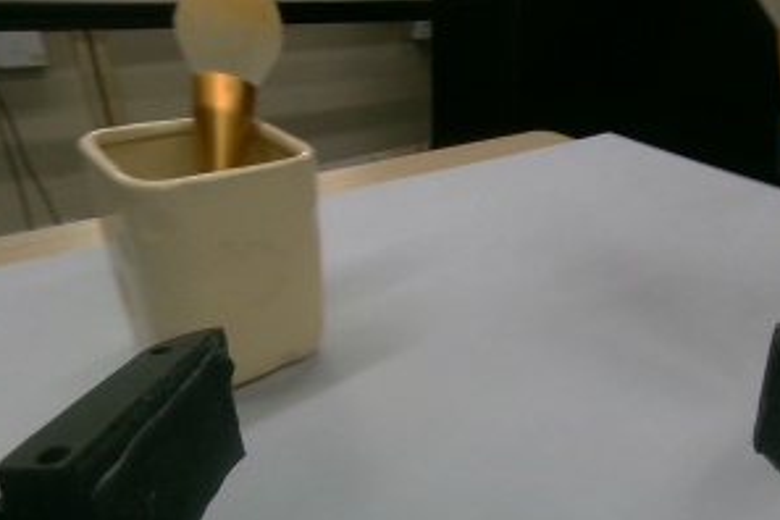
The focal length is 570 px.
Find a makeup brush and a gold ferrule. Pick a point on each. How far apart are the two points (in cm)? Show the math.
Makeup brush: pixel (227, 27), depth: about 25.4 cm
Gold ferrule: pixel (224, 93), depth: about 26.2 cm
Difference across the image: about 2.7 cm
Depth difference = 26.2 - 25.4 = 0.8 cm
Distance = sqrt(difference across the image^2 + depth difference^2) = sqrt(2.7^2 + 0.8^2) = 2.8 cm
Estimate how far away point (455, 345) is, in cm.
31.9
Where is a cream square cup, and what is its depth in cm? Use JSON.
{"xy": [211, 232], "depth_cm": 22.5}
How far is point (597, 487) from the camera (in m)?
0.242
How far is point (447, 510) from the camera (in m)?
0.226
